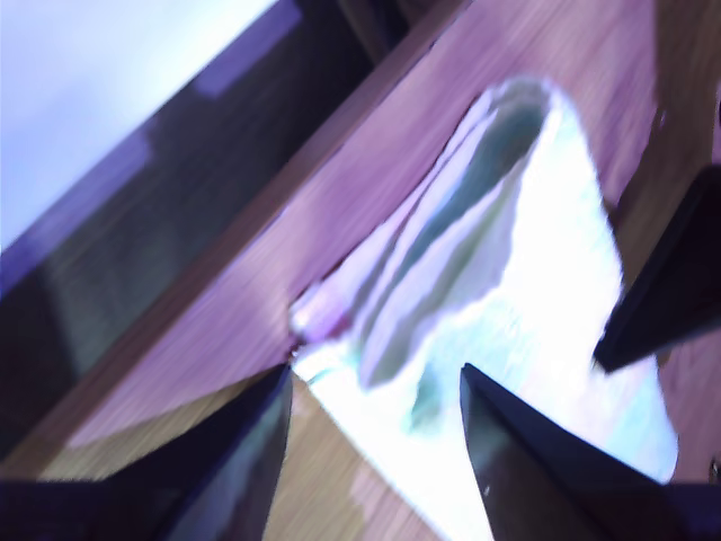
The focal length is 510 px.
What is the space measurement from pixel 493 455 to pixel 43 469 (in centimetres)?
9.0

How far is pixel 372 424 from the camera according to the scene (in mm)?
153

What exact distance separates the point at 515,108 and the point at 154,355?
0.14 meters

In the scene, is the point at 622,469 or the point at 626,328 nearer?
the point at 622,469

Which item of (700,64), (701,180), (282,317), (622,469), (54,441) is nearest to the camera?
(622,469)

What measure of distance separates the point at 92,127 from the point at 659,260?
20.2 centimetres

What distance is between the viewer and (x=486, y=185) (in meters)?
0.17

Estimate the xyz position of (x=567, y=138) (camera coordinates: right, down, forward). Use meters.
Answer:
(0.072, -0.049, 0.185)

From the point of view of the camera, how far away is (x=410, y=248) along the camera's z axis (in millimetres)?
155

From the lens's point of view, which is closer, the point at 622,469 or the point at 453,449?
the point at 622,469

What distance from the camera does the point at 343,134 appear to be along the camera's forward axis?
0.13m

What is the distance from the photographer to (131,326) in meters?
0.11

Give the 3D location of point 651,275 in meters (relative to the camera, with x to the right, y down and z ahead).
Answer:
(0.114, 0.001, 0.206)

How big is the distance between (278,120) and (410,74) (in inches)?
1.71

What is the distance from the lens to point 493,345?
0.18 m

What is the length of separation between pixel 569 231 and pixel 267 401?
0.14m

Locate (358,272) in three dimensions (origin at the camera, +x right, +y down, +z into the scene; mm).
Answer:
(-3, 0, 144)

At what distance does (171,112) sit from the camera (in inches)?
4.26

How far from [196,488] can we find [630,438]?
22.7 cm

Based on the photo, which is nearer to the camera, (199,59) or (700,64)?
(199,59)

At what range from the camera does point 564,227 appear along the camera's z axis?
0.629 ft

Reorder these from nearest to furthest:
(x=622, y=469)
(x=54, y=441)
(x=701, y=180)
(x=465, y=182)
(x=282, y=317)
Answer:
(x=622, y=469) < (x=54, y=441) < (x=282, y=317) < (x=465, y=182) < (x=701, y=180)

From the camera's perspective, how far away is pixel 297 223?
0.13 metres
